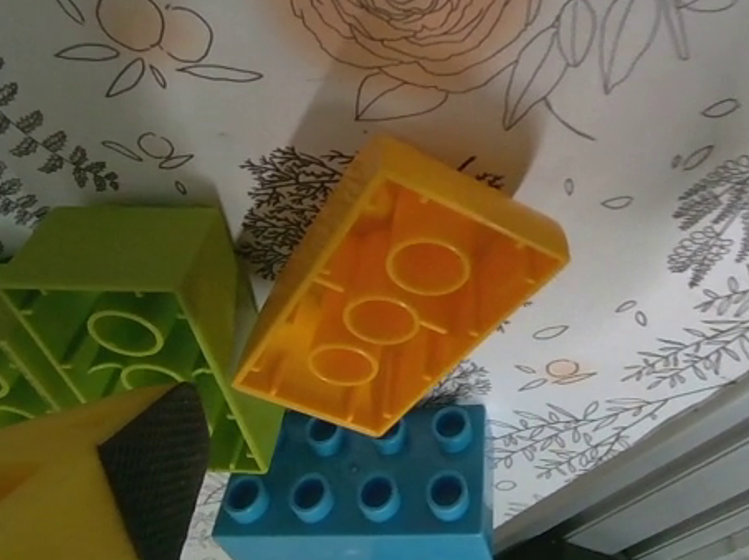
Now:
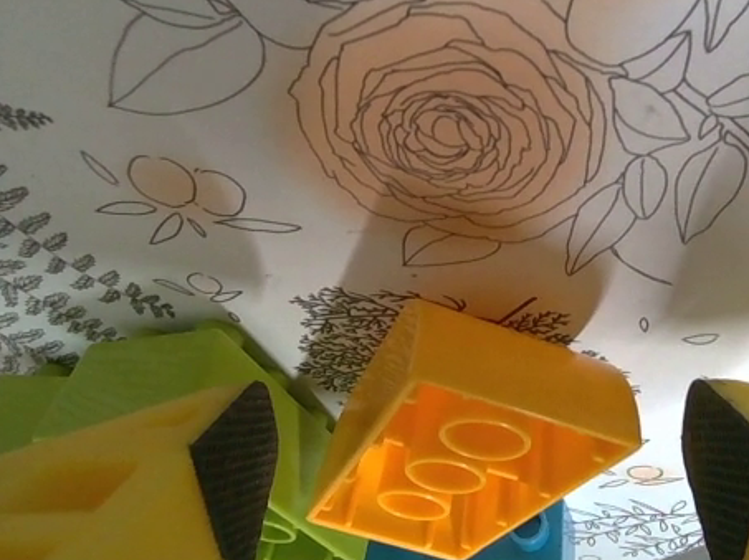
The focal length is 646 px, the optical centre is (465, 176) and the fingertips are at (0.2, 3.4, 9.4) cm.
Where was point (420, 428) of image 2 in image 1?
[366, 258]
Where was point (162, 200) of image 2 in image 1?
[127, 43]
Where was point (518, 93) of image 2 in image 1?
out of view
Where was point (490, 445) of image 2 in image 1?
[431, 276]
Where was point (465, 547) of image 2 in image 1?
[386, 417]
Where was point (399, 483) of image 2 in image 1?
[333, 336]
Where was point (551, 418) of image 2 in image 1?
[494, 225]
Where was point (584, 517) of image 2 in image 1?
[503, 431]
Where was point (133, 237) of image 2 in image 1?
[89, 88]
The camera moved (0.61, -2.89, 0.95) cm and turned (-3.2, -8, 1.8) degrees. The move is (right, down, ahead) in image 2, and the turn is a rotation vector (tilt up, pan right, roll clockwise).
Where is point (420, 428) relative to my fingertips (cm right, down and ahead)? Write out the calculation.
Same point in image 1: (366, 258)
Lens distortion: small
With the camera's turn undone = (366, 258) rotated by (3.2, 8, -1.8) degrees = (459, 222)
Parallax in y = 222 - 428 = -206 px
Pixels from centre = 222 - 176 = 46 px
Depth = (focal length · move down - pixels from centre · move ahead) / parallax = (646 · (-2.89) - 46 · 0.95) / (-206) = (-1866.94 - 43.7) / (-206) = -1910.64 / (-206) = 9.3 cm
Right of the camera = (x - centre x) · depth / focal length = (420 - 465) · 9.3 / 646 = -0.6 cm
Down from the camera = (y - centre y) · depth / focal length = (428 - 176) · 9.3 / 646 = 3.6 cm
Offset = (right, down, depth) - fingertips = (-0.6, 3.6, 9.3) - (0.2, 3.4, 9.4) = (-0.8, 0.2, -0.1) cm
Is that point where the fingertips would close? yes
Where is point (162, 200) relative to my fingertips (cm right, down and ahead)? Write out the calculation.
Same point in image 1: (127, 43)
Lens distortion: small
With the camera's turn undone = (127, 43) rotated by (3.2, 8, -1.8) degrees = (227, 23)
Parallax in y = 23 - 200 = -177 px
Pixels from centre = 23 - 176 = -153 px
Depth = (focal length · move down - pixels from centre · move ahead) / parallax = (646 · (-2.89) - (-153) · 0.95) / (-177) = (-1866.94 - (-145.35)) / (-177) = -1721.59 / (-177) = 9.7 cm
Right of the camera = (x - centre x) · depth / focal length = (162 - 465) · 9.7 / 646 = -4.5 cm
Down from the camera = (y - centre y) · depth / focal length = (200 - 176) · 9.7 / 646 = 0.4 cm
Offset = (right, down, depth) - fingertips = (-4.5, 0.4, 9.7) - (0.2, 3.4, 9.4) = (-4.7, -3.0, 0.3) cm
Is that point where the fingertips would close? no
